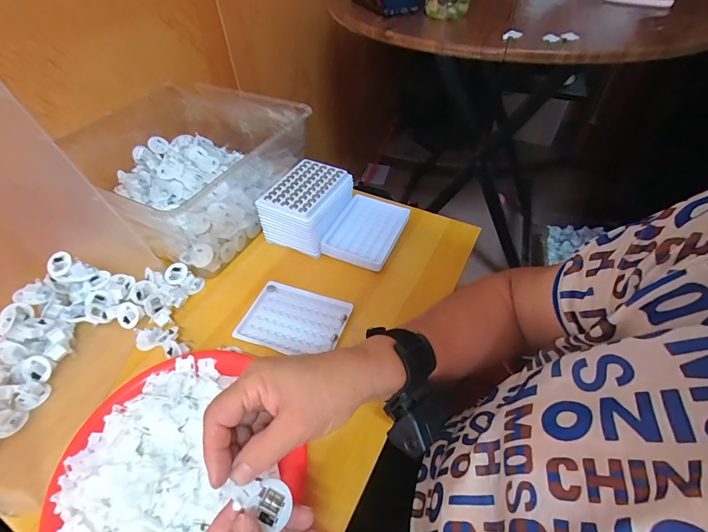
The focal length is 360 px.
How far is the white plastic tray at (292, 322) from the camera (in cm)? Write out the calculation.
Endpoints: (248, 309), (340, 336)
True span ≈ 12.5 cm
Span in pixels = sqrt((340 - 248)^2 + (336 - 309)^2) = 96 px
Distance from the camera = focal length * true span / span in pixels = 360 * 12.5 / 96 = 46.9 cm
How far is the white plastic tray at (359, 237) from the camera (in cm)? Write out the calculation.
Endpoints: (335, 220), (396, 242)
True span ≈ 10.1 cm
Span in pixels = sqrt((396 - 335)^2 + (242 - 220)^2) = 65 px
Distance from the camera = focal length * true span / span in pixels = 360 * 10.1 / 65 = 55.9 cm
